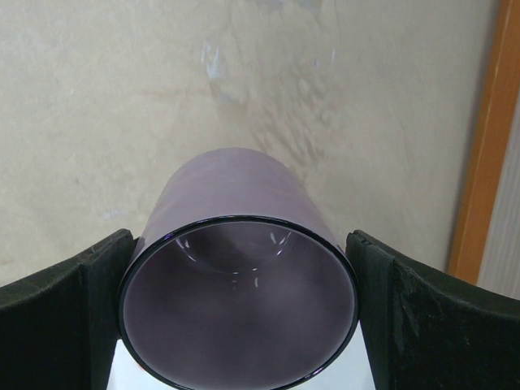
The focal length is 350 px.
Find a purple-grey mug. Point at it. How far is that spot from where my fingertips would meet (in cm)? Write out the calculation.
Where the fingertips would meet: at (241, 236), depth ~ 15.0 cm
Purple-grey mug: at (240, 298), depth ~ 17.5 cm
Forward = object depth - fingertip depth = 17.5 - 15.0 = 2.5 cm
Right of the fingertips ~ -0.1 cm
Down from the fingertips ~ 3.3 cm
Straight-line distance = sqrt(forward**2 + right**2 + down**2) = sqrt(2.5**2 + (-0.1)**2 + 3.3**2) = 4.1 cm
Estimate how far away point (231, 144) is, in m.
0.257
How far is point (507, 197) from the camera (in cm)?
27.1
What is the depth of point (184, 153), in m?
0.259
